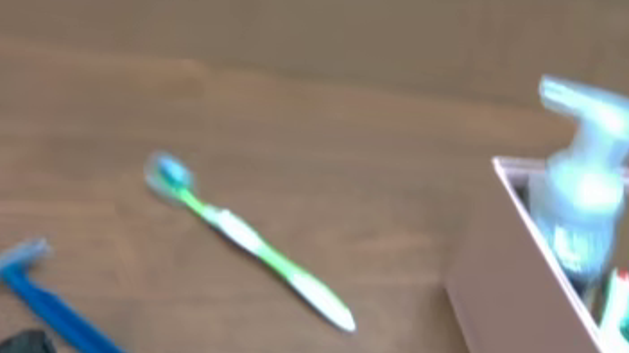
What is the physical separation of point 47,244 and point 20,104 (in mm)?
185

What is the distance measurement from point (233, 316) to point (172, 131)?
0.695ft

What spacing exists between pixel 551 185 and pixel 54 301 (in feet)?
0.895

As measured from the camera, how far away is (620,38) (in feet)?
2.013

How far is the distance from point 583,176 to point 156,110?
375 mm

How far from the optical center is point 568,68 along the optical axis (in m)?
0.632

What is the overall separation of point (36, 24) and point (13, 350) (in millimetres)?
576

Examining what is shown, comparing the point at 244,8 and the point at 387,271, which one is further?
the point at 244,8

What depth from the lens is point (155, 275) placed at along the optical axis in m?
0.365

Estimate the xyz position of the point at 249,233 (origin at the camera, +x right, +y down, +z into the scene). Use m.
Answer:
(-0.043, 0.038, 0.395)

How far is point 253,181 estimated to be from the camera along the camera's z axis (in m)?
0.462

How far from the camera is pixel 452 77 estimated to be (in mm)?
634

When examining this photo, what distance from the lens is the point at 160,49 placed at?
0.605 meters

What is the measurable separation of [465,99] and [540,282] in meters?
0.400

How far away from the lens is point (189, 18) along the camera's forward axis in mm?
587

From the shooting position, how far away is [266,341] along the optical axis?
338 millimetres

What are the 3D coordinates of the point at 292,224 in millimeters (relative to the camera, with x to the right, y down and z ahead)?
(-15, 35, 428)

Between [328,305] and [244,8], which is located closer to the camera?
[328,305]

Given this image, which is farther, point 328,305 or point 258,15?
point 258,15

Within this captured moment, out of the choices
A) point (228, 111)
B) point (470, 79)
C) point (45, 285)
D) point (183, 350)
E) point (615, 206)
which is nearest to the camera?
point (615, 206)

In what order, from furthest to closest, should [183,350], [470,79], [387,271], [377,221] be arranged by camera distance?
[470,79] → [377,221] → [387,271] → [183,350]

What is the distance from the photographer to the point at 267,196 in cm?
45.2

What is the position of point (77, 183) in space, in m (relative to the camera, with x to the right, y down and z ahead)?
(-0.169, 0.005, 0.427)
